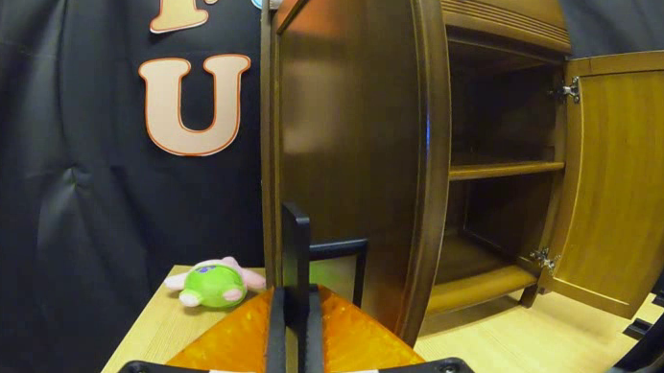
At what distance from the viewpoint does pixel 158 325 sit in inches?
20.59

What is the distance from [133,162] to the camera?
76.8cm

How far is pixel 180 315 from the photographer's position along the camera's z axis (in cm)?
57.8

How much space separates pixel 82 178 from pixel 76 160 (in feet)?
0.202

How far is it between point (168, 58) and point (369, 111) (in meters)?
0.786

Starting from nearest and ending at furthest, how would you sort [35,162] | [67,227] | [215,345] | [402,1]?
[215,345] < [402,1] < [35,162] < [67,227]

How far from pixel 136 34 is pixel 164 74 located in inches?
7.31

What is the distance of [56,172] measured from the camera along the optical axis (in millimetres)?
559

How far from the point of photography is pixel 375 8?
5.08 inches

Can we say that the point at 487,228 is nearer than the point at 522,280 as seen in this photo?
No

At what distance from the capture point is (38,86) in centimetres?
46.3

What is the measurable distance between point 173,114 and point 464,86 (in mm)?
794

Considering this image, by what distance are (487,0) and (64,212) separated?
1.073 metres

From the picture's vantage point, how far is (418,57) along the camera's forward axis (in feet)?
0.362

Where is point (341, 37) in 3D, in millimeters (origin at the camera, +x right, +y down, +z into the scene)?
(8, -107, 175)

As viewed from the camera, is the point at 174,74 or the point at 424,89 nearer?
the point at 424,89

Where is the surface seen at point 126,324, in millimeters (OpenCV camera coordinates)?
(-659, 565, 767)

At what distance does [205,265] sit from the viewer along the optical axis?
644 mm

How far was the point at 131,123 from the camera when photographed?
0.730 m

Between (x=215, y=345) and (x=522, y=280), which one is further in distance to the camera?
(x=522, y=280)

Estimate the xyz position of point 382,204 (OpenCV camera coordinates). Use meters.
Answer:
(0.025, 0.010, 0.149)

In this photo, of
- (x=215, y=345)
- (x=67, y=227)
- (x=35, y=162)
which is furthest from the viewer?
(x=67, y=227)

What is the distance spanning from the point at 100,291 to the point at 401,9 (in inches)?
40.74
